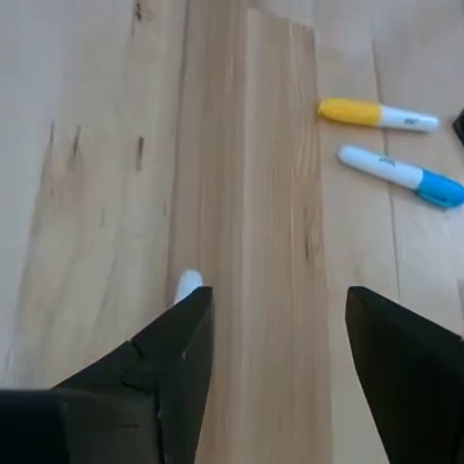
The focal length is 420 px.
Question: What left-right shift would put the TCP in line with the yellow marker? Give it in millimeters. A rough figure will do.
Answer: right 49

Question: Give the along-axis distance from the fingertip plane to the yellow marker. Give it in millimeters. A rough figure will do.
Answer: 147

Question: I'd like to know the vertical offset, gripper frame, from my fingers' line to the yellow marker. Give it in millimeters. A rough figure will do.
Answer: up 41

